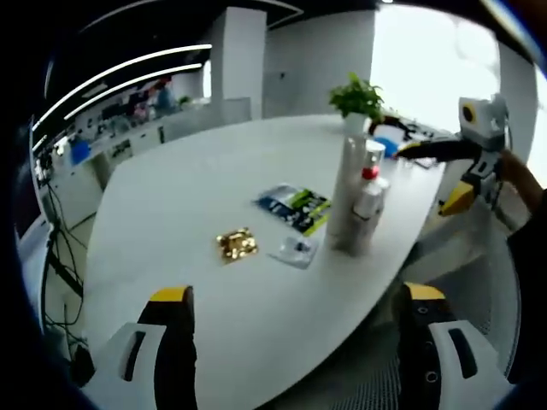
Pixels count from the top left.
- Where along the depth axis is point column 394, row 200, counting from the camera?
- 42 centimeters.
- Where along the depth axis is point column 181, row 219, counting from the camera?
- 33 centimeters.
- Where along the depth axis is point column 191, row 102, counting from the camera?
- 384 centimeters.
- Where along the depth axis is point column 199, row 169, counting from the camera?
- 52 centimeters.
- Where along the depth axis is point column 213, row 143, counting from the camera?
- 72 centimeters.
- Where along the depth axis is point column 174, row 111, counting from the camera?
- 269 centimeters.
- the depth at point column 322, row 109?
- 244 centimeters or so.
